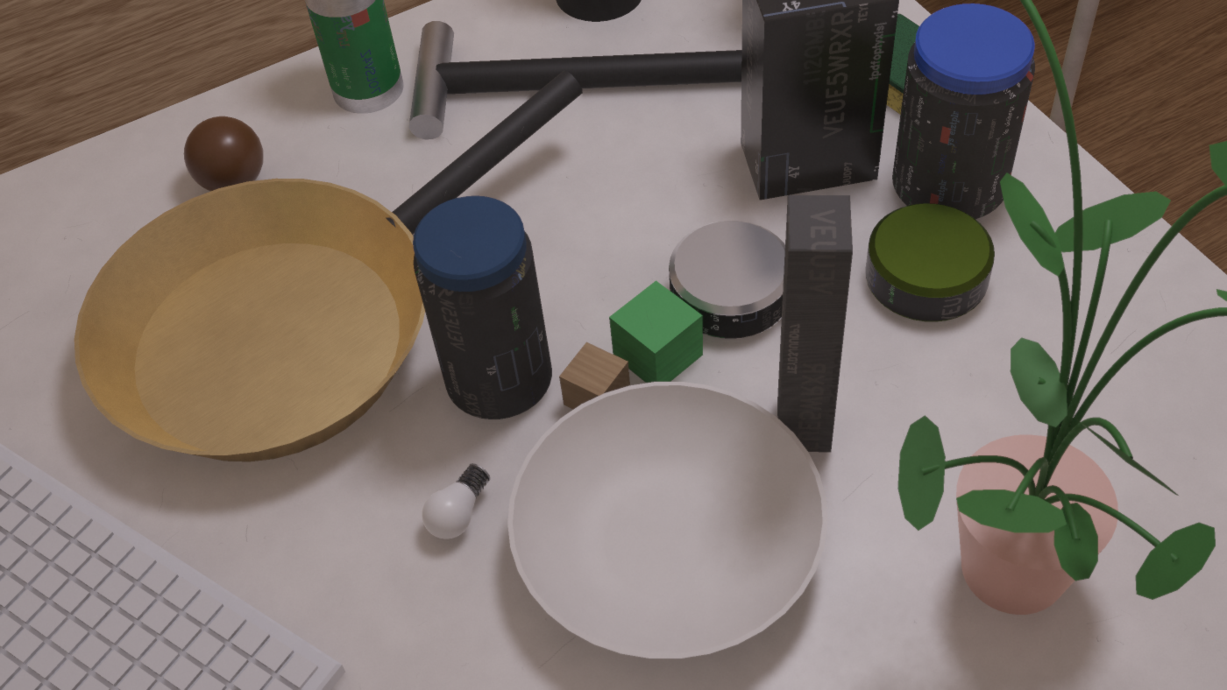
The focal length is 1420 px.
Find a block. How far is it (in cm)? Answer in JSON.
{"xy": [592, 376], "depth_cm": 92.2}
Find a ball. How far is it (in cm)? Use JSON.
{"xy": [223, 153], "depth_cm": 104.5}
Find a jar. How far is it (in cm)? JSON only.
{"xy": [483, 306], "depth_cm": 84.4}
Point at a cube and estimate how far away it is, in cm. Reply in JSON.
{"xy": [656, 334], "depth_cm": 92.5}
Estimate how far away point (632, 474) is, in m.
0.91
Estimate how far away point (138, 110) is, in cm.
134.9
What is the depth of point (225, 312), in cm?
101.2
